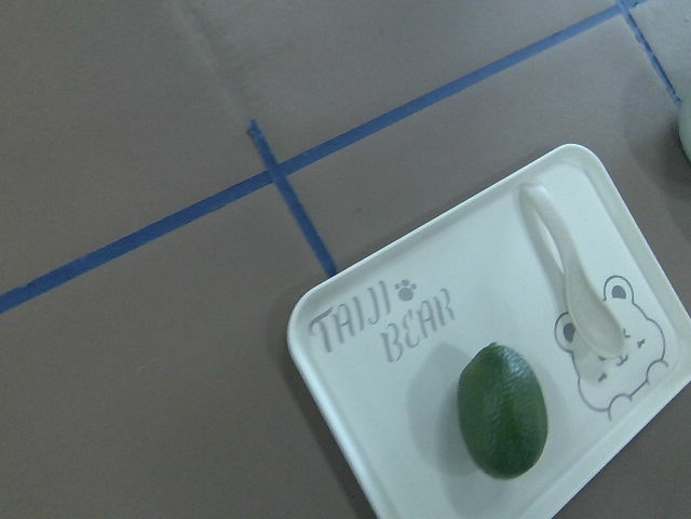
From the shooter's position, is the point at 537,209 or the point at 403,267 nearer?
the point at 403,267

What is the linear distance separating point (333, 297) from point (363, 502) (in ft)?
0.436

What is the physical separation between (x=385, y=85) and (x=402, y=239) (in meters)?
0.126

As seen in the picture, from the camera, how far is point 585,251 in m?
0.419

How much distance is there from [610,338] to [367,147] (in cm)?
24.7

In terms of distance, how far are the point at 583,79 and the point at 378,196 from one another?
243 millimetres

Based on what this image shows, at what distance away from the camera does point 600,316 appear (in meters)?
0.402

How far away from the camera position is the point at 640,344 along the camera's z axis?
41.9 cm

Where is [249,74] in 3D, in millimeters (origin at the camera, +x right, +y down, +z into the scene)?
(-68, -134, 357)

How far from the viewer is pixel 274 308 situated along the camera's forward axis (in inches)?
13.02

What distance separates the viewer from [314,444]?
1.054 feet

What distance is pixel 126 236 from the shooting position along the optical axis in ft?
1.017

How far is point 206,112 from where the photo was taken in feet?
1.118

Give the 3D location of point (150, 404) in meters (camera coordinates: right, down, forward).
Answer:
(-0.115, 0.084, 0.296)

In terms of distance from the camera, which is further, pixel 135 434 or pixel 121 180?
pixel 121 180

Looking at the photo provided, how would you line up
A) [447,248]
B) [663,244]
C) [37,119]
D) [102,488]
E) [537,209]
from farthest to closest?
[663,244] → [537,209] → [447,248] → [37,119] → [102,488]

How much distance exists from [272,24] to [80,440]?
1.005 ft

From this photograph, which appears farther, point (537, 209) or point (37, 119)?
point (537, 209)

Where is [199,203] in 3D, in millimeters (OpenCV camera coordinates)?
(-96, -38, 327)

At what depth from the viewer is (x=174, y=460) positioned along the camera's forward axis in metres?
0.294

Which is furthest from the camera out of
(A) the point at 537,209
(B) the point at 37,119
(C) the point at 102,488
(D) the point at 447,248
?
(A) the point at 537,209

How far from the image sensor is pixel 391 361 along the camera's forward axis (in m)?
0.347

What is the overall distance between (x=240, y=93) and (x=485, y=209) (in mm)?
204
